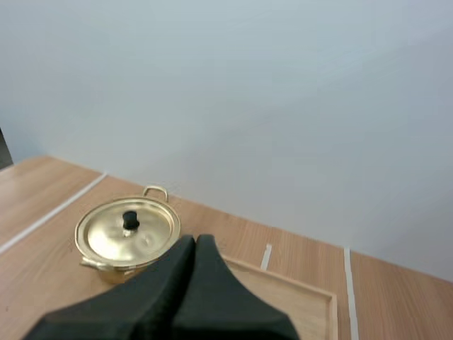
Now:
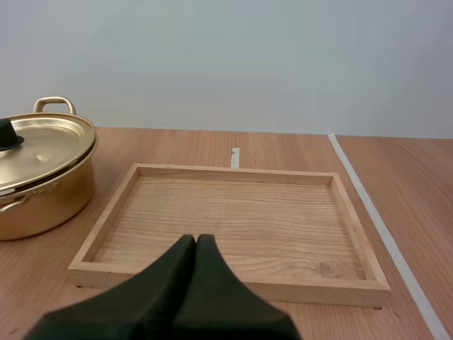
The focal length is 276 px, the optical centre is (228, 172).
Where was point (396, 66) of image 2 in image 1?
[405, 218]
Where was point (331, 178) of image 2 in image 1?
[330, 297]
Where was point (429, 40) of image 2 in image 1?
[432, 208]
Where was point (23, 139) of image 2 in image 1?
[139, 224]
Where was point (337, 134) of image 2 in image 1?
[351, 250]
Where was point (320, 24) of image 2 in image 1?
[350, 178]
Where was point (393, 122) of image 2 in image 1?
[399, 254]
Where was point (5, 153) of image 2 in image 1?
[130, 233]
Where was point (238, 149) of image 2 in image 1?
[270, 246]
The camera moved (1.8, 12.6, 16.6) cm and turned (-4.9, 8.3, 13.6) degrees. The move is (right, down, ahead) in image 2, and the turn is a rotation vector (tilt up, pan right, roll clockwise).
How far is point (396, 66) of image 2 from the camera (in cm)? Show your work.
Same point in image 1: (405, 218)
Lens distortion: small
Without the rotation = (405, 218) rotated by (4.9, -8.3, -13.6) degrees = (355, 157)
Parallax in y = 157 - 66 = 91 px
Pixels from centre = 157 - 172 = -15 px
Depth = (focal length * move down - pixels from centre * move ahead) / parallax = (276 * 12.6 - (-15) * 16.6) / 91 = (3477.6 - (-249)) / 91 = 3726.6 / 91 = 41.0 cm
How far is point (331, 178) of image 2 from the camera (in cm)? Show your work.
Same point in image 1: (330, 297)
Lens distortion: small
Without the rotation = (330, 297) rotated by (4.9, -8.3, -13.6) degrees = (306, 244)
Parallax in y = 244 - 178 = 66 px
Pixels from centre = 244 - 172 = 72 px
Depth = (focal length * move down - pixels from centre * move ahead) / parallax = (276 * 12.6 - 72 * 16.6) / 66 = (3477.6 - 1195.2) / 66 = 2282.4 / 66 = 34.6 cm
